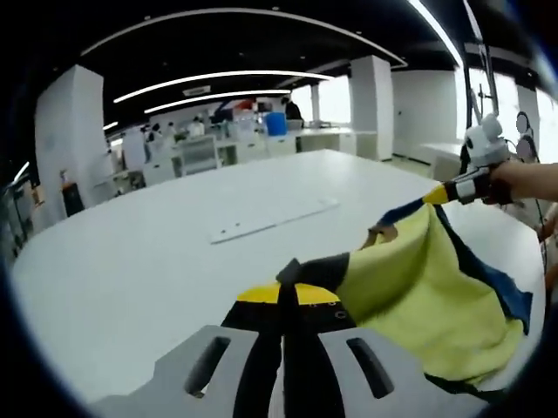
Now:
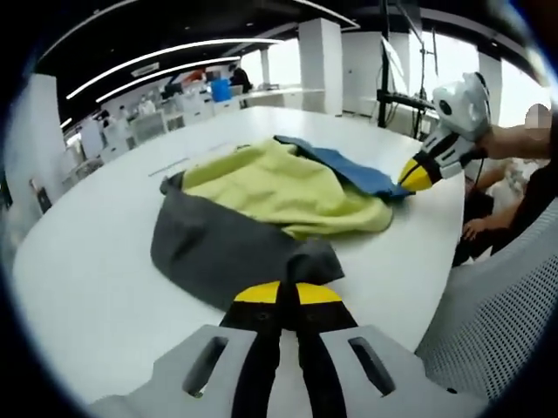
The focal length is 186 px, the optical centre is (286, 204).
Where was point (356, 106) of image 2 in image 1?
[406, 150]
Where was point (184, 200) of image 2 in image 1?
hidden
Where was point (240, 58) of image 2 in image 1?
[290, 92]
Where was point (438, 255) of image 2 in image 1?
out of view
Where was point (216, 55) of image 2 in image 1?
[268, 86]
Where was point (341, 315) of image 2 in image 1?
on the gripper
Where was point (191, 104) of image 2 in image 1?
[244, 135]
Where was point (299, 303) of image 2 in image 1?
on the gripper
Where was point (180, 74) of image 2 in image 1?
[230, 101]
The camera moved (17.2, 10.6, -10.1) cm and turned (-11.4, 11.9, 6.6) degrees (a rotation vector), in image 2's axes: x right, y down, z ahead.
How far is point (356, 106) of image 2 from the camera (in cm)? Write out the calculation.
Same point in image 1: (406, 150)
Lens distortion: too large to triangulate
Depth by eye ~ 433.3 cm
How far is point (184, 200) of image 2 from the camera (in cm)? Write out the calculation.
Same point in image 1: hidden, so can't triangulate
Depth by eye ~ 24.5 cm
